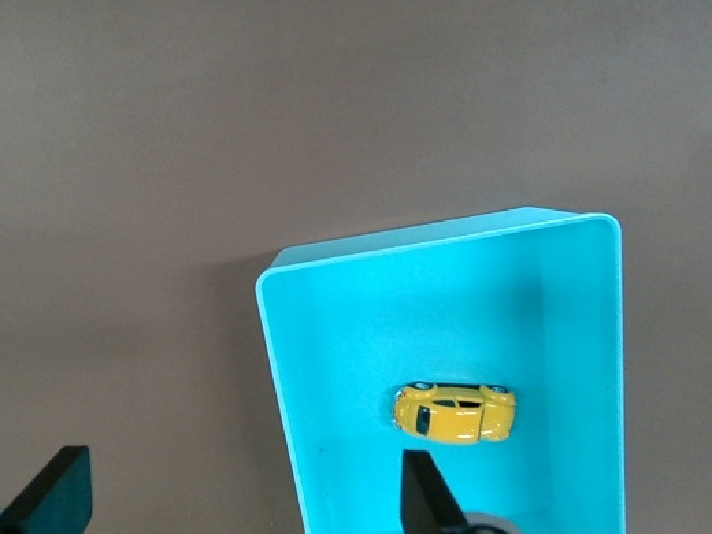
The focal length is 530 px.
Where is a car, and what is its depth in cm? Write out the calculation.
Location: (455, 412)
Edge pixels: (393, 412), (513, 416)
Apparent span = √((513 − 393)² + (416 − 412)²) = 120 px
Real span ≈ 10.4 cm
Distance from the camera = focal length × real span ÷ apparent span = 530 × 10.4 ÷ 120 = 45.9 cm
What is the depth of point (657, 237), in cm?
44.0
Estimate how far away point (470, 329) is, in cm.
46.4
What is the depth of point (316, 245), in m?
0.429
